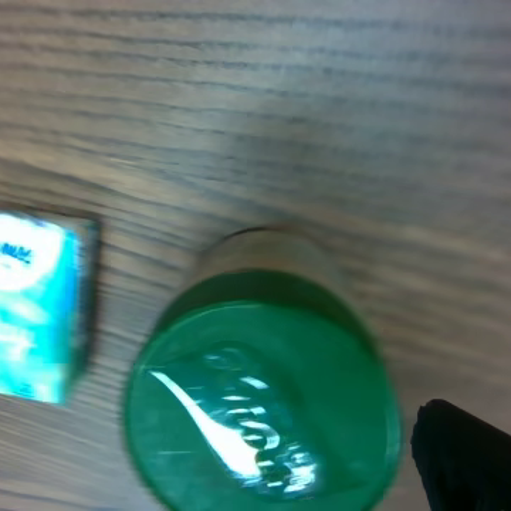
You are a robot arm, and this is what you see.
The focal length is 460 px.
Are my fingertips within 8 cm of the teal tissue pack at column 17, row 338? No.
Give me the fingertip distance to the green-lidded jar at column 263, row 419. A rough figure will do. 2 cm.
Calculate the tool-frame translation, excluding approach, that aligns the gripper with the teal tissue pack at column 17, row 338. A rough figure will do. 7 cm to the left, 3 cm down.
